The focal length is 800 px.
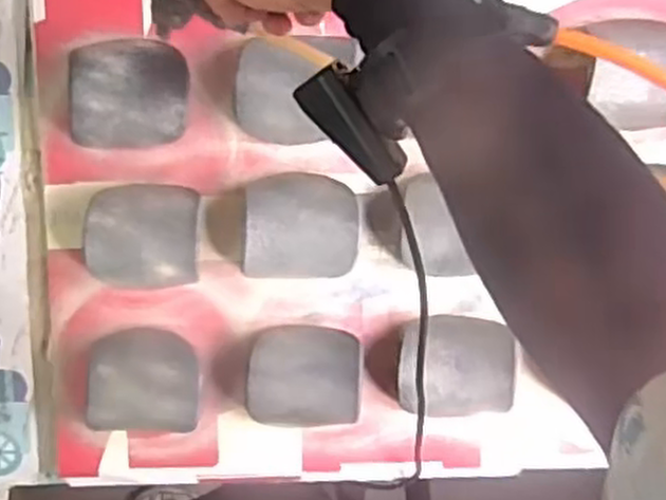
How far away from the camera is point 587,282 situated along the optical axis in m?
0.392

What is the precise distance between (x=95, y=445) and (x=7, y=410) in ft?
0.268

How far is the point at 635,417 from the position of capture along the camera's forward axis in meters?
0.297

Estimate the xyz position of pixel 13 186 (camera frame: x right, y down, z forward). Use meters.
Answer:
(-0.267, -0.053, 0.632)

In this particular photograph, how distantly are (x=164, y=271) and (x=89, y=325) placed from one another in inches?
3.53

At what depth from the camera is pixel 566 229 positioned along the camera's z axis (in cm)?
39.6

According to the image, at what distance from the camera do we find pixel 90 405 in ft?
2.067

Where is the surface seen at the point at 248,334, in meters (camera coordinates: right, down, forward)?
(-0.074, 0.072, 0.680)

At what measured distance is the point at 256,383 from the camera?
644 mm

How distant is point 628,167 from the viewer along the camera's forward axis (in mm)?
386

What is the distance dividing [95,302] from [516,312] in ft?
1.263

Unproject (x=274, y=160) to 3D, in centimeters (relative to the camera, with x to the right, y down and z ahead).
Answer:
(-5.1, -7.4, 66.3)

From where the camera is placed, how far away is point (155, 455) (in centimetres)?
68.0

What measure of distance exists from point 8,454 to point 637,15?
25.05 inches

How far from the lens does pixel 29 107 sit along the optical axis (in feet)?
2.067

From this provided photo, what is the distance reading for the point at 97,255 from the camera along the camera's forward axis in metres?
0.619

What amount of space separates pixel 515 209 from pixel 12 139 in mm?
423
